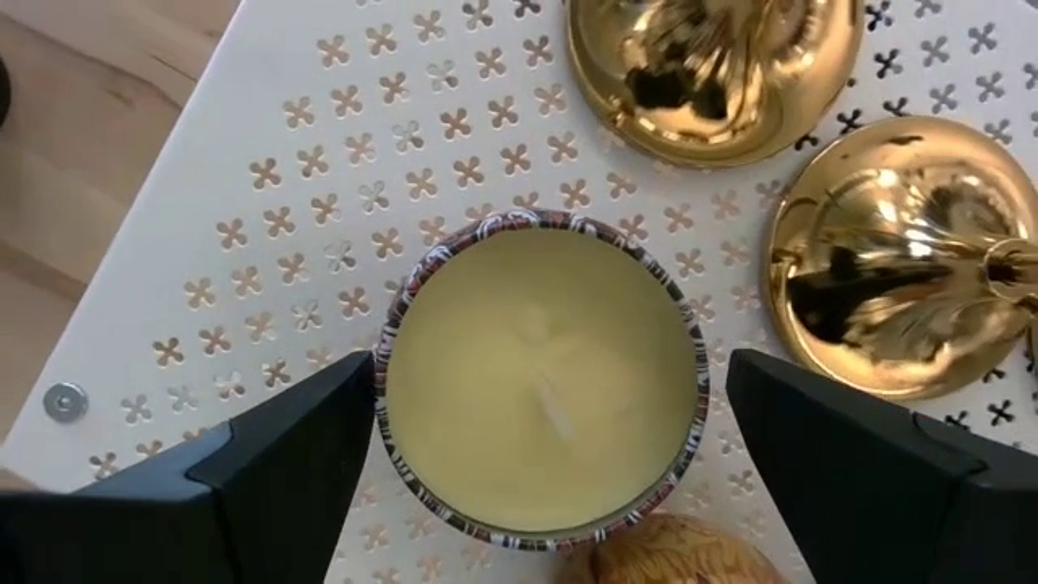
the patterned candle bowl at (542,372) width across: 61 mm
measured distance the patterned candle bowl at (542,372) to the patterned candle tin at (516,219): 29 mm
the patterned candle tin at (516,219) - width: 60 mm
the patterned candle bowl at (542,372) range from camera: 100 mm
